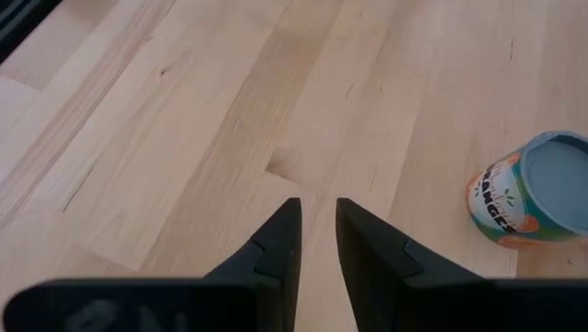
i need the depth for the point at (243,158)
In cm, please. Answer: Measured from the camera, the point at (243,158) is 23.7 cm away.
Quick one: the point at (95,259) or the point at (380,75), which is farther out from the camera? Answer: As for the point at (380,75) and the point at (95,259), the farther away is the point at (380,75).
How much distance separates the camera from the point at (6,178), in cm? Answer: The distance from the camera to the point at (6,178) is 21.8 cm.
